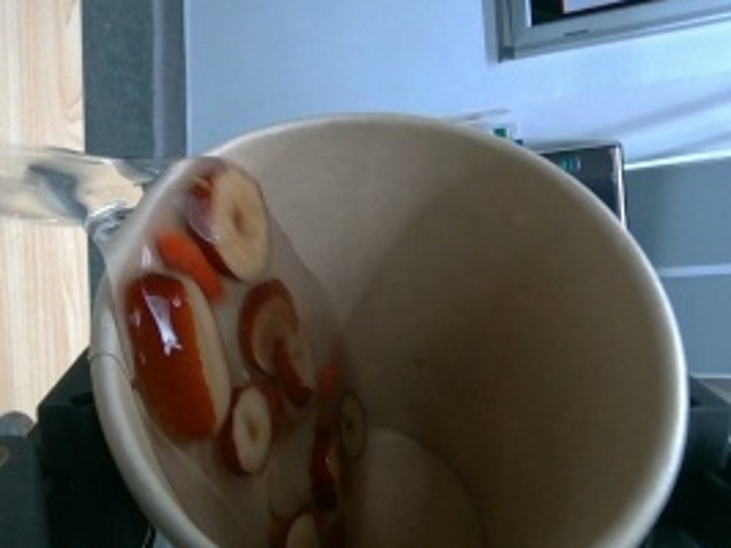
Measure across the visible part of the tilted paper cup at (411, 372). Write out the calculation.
Physical span ≈ 7.0 cm
Opposite edges: (91, 372), (685, 372)
Apparent span = 685 − 91 = 594 px
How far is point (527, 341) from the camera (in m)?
0.100
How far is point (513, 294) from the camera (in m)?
0.101
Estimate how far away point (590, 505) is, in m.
0.076
